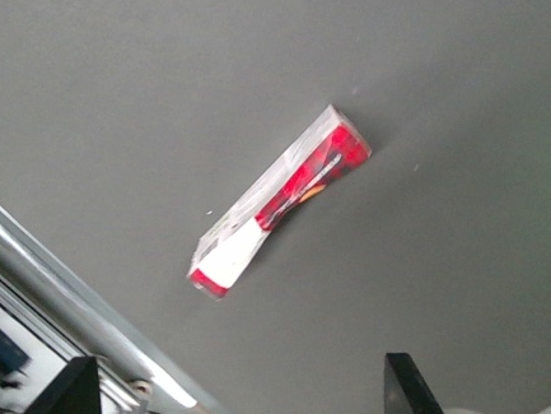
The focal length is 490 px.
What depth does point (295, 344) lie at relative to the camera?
2.109 feet

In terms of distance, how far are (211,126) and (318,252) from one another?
0.20 metres

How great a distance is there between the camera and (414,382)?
0.13 metres

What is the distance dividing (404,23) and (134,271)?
0.41 m

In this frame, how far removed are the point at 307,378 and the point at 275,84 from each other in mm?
389

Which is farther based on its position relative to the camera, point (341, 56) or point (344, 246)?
point (344, 246)

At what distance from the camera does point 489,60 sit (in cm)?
51.8

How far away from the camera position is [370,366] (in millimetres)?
659

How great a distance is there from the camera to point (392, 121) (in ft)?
1.77

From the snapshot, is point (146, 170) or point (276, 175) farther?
point (146, 170)

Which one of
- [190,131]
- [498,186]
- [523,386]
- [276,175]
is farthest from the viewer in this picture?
[523,386]

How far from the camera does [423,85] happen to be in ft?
1.73

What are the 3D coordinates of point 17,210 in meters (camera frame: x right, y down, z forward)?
(-0.295, 0.004, 0.560)

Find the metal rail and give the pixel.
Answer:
(17, 259)

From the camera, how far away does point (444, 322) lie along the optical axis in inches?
25.11

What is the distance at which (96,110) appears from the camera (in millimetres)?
523

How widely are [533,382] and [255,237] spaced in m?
0.48

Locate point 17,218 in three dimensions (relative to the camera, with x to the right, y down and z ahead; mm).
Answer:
(-296, 13, 564)
